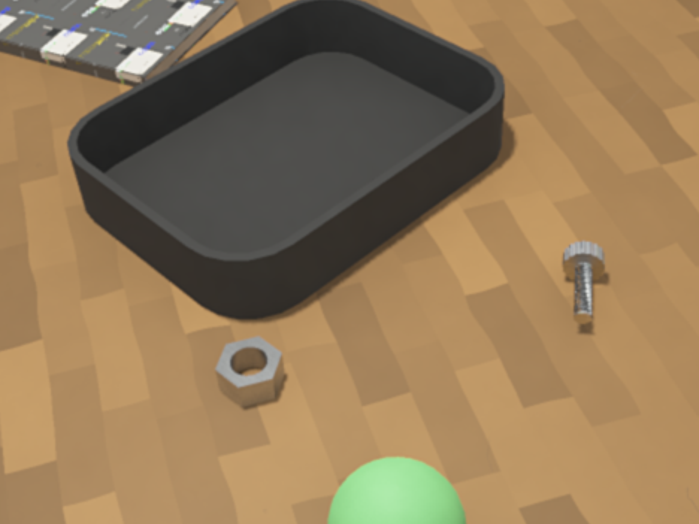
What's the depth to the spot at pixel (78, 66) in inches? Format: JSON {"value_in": 38.5}
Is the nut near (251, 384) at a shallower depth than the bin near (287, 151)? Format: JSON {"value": true}
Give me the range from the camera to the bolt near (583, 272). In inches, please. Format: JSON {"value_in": 29.1}
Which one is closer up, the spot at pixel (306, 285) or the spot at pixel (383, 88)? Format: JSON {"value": "spot at pixel (306, 285)"}
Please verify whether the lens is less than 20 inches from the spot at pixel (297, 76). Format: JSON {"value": false}
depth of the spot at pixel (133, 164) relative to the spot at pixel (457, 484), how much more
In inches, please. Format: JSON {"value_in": 9.2}
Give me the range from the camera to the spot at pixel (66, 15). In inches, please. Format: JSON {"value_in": 40.6}
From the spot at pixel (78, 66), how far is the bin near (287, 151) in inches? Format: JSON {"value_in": 9.3}
